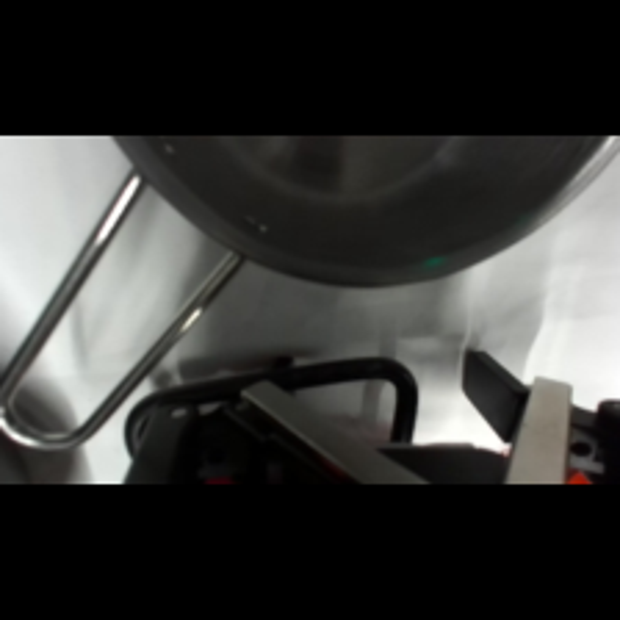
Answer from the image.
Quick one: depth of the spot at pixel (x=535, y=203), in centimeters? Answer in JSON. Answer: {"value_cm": 8.8}
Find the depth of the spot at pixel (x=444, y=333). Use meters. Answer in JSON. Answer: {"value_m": 0.154}
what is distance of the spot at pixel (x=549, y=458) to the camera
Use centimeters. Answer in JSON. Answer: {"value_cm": 7.5}
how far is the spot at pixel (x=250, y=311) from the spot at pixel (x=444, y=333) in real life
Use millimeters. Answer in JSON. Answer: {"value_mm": 88}
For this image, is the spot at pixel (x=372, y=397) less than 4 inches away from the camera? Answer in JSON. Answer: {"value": false}
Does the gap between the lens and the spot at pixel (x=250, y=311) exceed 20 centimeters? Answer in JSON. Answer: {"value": false}
